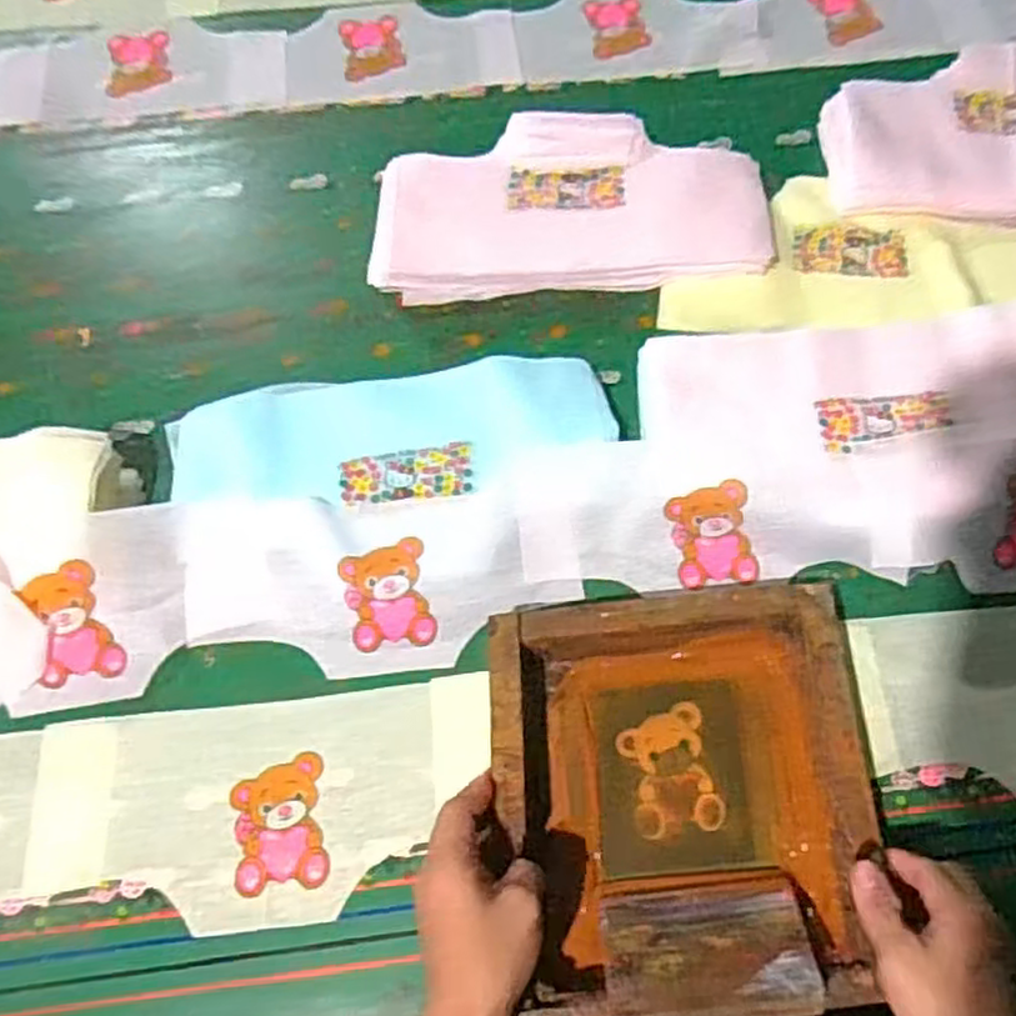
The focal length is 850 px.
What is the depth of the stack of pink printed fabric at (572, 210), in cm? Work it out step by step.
Edges: (375, 215), (764, 189)
Real span ≈ 34.3 cm
Span in the image = √((764 - 375)² + (215 - 189)²) = 390 px
Depth = focal length · real span / span in the image = 850 · 34.3 / 390 = 74.8 cm
